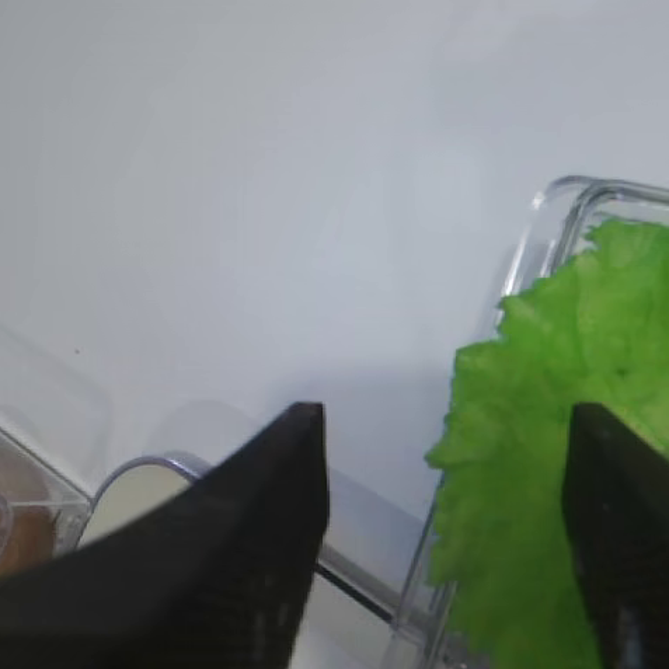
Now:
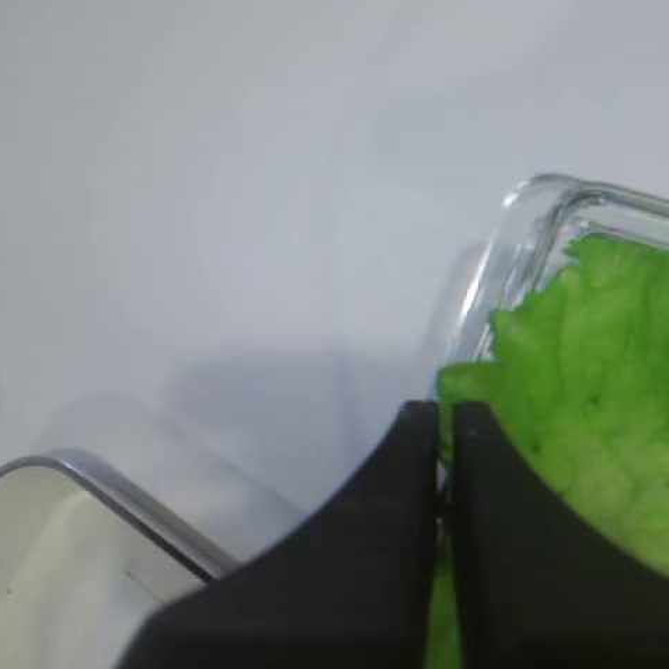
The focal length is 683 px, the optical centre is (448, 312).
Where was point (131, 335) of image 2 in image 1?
[220, 349]
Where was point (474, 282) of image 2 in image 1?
[511, 278]
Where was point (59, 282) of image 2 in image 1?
[157, 307]
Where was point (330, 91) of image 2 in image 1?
[374, 121]
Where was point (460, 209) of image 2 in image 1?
[495, 216]
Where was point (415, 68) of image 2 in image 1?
[448, 93]
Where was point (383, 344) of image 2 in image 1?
[435, 340]
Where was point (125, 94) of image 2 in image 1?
[200, 140]
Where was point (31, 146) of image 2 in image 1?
[124, 192]
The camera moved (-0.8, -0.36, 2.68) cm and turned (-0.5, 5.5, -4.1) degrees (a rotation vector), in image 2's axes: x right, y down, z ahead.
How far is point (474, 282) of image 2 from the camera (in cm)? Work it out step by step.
Same point in image 1: (511, 278)
Lens distortion: small
Corrected for the turn = (511, 278) rotated by (0.5, -5.5, 4.1) degrees = (448, 274)
Parallax in x = 448 − 474 = -26 px
Pixels from centre = 448 − 448 = 0 px
Depth = (focal length × move right − pixels from centre × move ahead) ÷ parallax = (683 × (-0.8) − 0 × 2.68) ÷ (-26) = (-546.4 − 0) ÷ (-26) = -546.4 ÷ (-26) = 21.0 cm
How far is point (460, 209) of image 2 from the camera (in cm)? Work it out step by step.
Same point in image 1: (495, 216)
Lens distortion: small
Corrected for the turn = (495, 216) rotated by (0.5, -5.5, 4.1) degrees = (436, 211)
Parallax in x = 436 − 460 = -24 px
Pixels from centre = 436 − 448 = -12 px
Depth = (focal length × move right − pixels from centre × move ahead) ÷ parallax = (683 × (-0.8) − (-12) × 2.68) ÷ (-24) = (-546.4 − (-32.16)) ÷ (-24) = -514.24 ÷ (-24) = 21.4 cm
